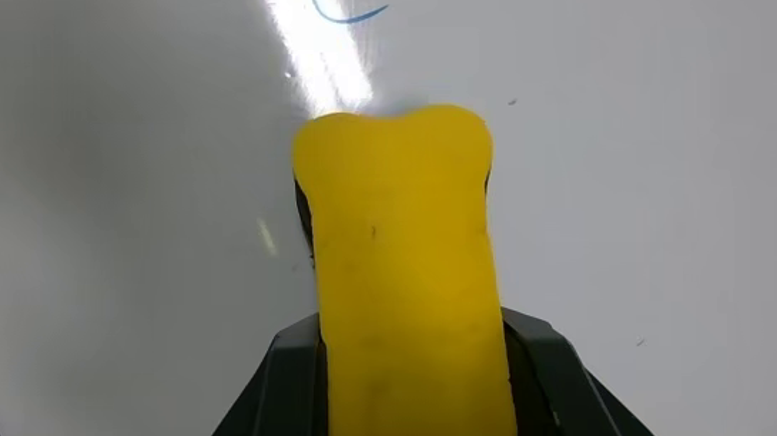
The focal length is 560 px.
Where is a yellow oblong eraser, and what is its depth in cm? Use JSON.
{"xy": [421, 409], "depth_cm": 7.7}
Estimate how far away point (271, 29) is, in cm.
12.0
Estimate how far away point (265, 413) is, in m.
0.068
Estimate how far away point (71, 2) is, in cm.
11.6
